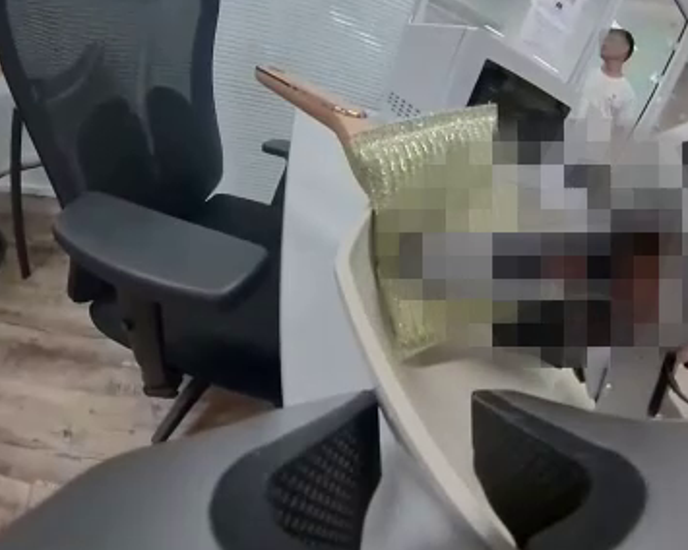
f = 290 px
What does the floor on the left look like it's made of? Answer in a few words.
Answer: Wood-look planks
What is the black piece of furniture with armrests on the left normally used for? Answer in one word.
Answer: Sitting
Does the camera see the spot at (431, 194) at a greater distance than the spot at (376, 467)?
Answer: Yep.
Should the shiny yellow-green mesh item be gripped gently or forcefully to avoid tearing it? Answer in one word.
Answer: Gently
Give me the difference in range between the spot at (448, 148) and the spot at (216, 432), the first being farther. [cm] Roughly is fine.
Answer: 5 cm.
